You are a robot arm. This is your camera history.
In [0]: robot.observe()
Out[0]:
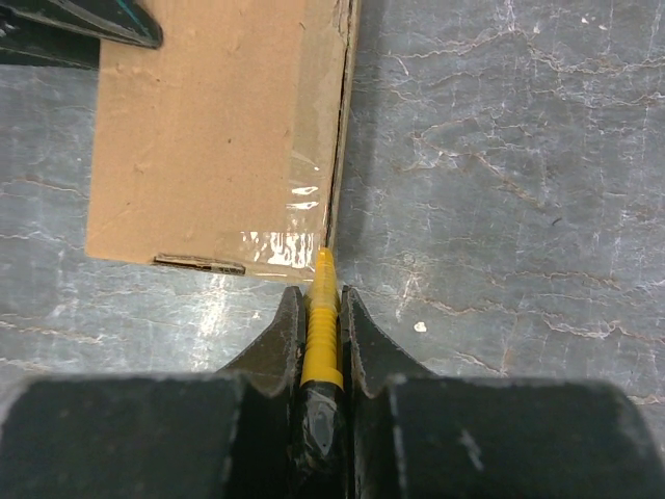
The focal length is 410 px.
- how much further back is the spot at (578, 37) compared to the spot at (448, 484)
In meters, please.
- 0.191 meters
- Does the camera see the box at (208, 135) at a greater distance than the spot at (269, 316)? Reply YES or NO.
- NO
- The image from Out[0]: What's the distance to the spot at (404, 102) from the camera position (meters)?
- 0.231 meters
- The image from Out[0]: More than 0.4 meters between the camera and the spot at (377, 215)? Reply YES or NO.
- NO
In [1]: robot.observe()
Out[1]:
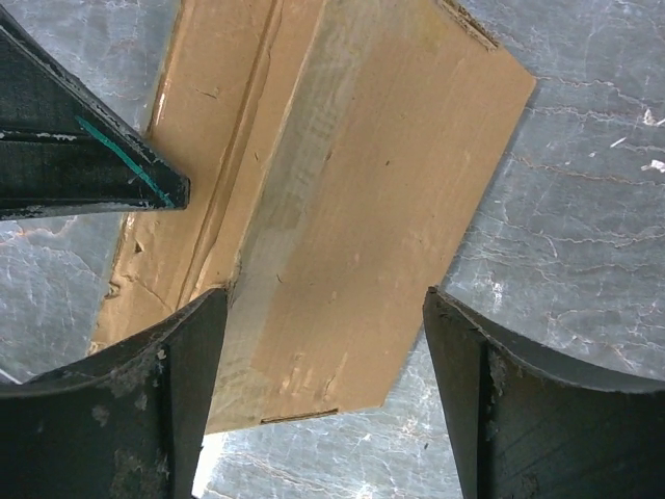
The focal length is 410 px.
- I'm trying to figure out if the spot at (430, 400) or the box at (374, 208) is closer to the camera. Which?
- The box at (374, 208)
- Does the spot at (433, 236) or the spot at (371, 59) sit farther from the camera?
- The spot at (433, 236)
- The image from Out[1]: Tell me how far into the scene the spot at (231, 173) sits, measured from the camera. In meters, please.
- 0.149 meters
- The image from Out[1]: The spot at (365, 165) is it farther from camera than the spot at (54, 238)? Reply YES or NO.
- NO
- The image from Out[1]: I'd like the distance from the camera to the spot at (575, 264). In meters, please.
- 0.227 meters
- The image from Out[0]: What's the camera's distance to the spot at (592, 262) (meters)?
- 0.230 meters
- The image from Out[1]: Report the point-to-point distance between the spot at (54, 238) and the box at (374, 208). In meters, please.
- 0.272 meters
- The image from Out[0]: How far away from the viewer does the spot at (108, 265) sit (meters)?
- 0.250 meters
